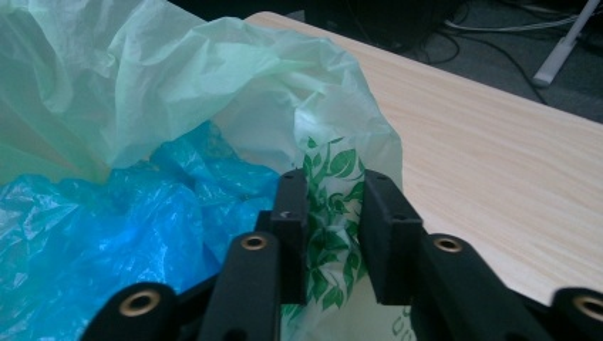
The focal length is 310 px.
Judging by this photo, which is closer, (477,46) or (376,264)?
(376,264)

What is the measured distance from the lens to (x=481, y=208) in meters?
0.27

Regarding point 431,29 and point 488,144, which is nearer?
point 488,144

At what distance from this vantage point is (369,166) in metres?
0.10

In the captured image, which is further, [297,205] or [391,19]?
[391,19]

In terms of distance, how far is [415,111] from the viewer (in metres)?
0.34

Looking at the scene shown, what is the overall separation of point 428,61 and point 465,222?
4.715 ft

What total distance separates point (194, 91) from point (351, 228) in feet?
0.30

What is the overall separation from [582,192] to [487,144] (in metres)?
0.08

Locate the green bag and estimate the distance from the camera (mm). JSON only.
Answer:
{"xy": [178, 78], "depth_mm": 138}

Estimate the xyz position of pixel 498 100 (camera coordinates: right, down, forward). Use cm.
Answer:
(22.1, -8.0, 34.2)

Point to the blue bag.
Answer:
(107, 220)

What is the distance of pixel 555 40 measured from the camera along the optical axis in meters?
1.54

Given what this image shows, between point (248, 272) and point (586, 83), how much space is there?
1.83 meters

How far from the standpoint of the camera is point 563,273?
0.23 metres

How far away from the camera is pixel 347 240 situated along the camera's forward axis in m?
0.09

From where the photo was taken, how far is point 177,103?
0.462 feet

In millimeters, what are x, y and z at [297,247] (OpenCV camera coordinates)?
(-1, 18, 73)

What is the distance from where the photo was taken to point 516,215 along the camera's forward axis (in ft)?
0.85
